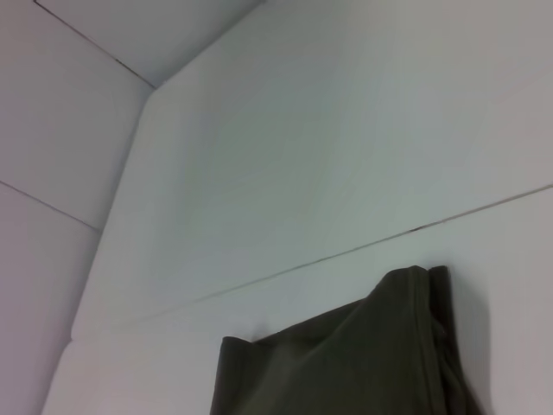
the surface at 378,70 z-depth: 0.62 m
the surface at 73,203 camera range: 1.01 m
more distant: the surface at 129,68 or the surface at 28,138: The surface at 129,68
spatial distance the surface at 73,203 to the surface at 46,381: 0.32 m
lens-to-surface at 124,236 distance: 0.94 m
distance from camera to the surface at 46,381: 0.89 m
